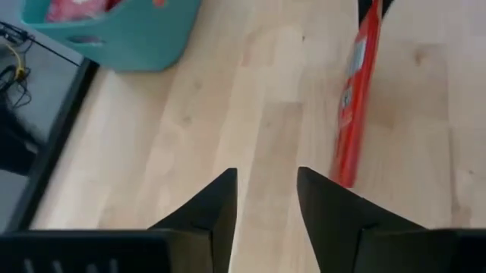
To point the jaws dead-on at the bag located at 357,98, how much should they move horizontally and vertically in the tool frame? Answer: 3 inches to the right and 1 inch up
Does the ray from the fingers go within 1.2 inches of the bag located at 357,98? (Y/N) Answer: N
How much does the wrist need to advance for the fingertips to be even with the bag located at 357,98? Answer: 3 inches
